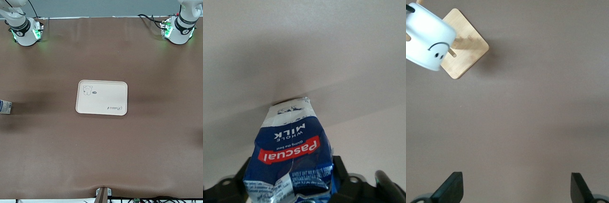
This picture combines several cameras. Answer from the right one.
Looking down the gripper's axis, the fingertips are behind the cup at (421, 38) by 6.2 in.
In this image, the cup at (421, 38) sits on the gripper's left.
